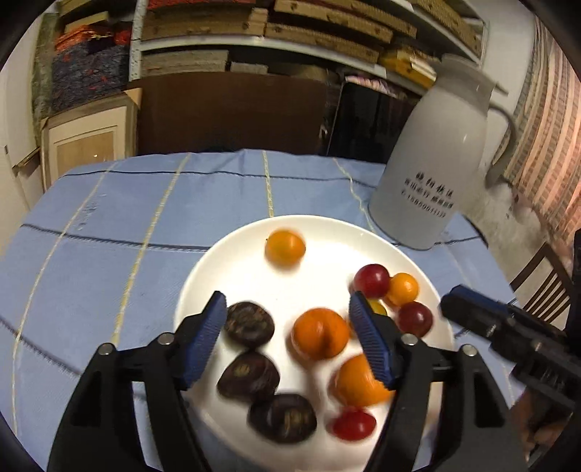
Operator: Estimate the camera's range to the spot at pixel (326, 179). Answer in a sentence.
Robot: The z-distance from the camera to the spot at pixel (326, 179) is 40.1 cm.
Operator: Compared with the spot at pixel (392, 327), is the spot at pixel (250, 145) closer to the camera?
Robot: No.
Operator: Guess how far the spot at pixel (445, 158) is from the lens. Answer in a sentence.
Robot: In this image, the depth of the spot at pixel (445, 158) is roughly 22.0 cm.
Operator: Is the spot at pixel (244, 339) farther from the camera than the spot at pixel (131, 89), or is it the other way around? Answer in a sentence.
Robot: Comparing how far the spot at pixel (244, 339) and the spot at pixel (131, 89) are from the camera, the farther is the spot at pixel (131, 89).
